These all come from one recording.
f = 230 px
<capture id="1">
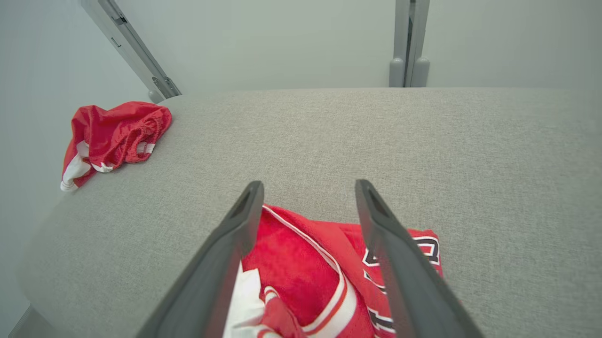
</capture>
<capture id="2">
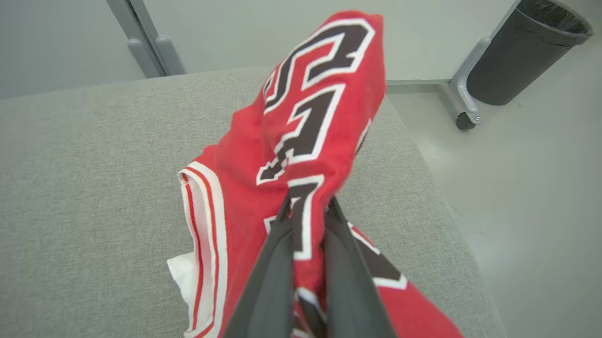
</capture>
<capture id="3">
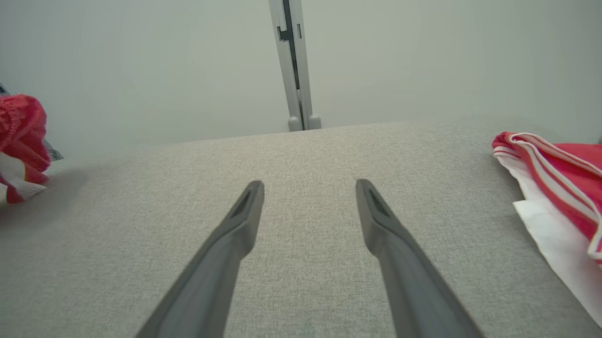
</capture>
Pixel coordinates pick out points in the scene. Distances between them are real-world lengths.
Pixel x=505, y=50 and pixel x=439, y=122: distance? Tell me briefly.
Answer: The straight-line distance between pixel x=505, y=50 and pixel x=439, y=122 is 469 mm.
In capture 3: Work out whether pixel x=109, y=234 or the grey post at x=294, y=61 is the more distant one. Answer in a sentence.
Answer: Given pixel x=109, y=234 and the grey post at x=294, y=61, the farther one from the lens is the grey post at x=294, y=61.
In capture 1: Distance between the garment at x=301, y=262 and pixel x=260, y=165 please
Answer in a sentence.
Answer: The segment joining the garment at x=301, y=262 and pixel x=260, y=165 has a length of 171 mm.
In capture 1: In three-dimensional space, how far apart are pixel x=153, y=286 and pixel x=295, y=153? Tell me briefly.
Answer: The 3D distance between pixel x=153, y=286 and pixel x=295, y=153 comes to 249 mm.
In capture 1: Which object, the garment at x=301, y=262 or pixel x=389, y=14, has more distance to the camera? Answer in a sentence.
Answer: Comparing pixel x=389, y=14 and the garment at x=301, y=262, the more distant object is pixel x=389, y=14.
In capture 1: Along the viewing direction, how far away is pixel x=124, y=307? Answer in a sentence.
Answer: From where the picture was taken, pixel x=124, y=307 is about 278 mm away.
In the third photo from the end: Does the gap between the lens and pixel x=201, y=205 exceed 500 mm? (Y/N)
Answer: N.
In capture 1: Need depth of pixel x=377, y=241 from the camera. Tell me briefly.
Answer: The scene depth at pixel x=377, y=241 is 80 mm.
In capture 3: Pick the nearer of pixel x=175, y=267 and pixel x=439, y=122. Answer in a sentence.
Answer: Comparing pixel x=175, y=267 and pixel x=439, y=122, the smaller distance from the camera belongs to pixel x=175, y=267.
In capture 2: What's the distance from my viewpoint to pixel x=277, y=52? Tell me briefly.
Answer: Along the camera's viewing axis, pixel x=277, y=52 is 693 mm out.
